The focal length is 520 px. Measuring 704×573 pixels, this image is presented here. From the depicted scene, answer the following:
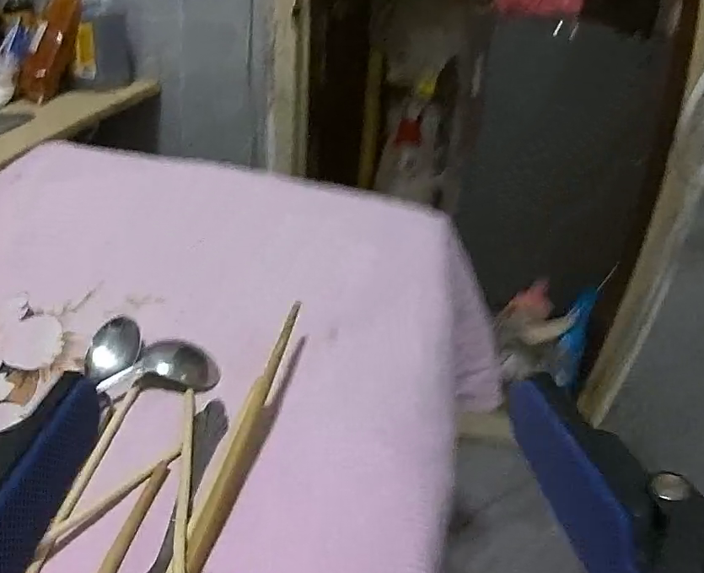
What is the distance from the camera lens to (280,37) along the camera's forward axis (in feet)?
2.41

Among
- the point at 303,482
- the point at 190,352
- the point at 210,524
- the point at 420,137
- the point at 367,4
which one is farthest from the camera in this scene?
the point at 420,137

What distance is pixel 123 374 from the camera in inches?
10.48

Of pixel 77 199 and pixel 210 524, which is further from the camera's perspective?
pixel 77 199

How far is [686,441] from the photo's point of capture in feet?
2.48

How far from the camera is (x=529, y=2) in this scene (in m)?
1.43

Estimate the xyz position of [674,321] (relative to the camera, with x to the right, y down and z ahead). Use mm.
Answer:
(609, 81, 843)

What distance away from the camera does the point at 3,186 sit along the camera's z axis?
43.1 centimetres

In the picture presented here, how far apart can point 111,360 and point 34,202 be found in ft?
0.78

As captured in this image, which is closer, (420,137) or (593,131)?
(593,131)

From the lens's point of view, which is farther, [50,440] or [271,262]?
[271,262]

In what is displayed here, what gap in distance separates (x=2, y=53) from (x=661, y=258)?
1182 mm

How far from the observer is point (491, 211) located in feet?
3.91

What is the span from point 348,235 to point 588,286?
104.2cm

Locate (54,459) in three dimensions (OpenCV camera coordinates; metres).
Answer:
(-0.055, 0.035, 0.083)

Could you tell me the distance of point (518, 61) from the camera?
98.3cm

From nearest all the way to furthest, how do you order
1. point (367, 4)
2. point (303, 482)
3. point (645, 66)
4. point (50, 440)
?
point (50, 440), point (303, 482), point (645, 66), point (367, 4)

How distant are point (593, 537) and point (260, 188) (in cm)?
42.1

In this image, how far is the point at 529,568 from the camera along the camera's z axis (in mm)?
852

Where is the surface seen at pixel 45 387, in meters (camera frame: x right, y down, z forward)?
(-0.170, 0.062, 0.252)

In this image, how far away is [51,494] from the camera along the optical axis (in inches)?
3.20

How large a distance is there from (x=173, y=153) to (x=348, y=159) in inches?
33.66

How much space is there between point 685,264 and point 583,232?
404mm
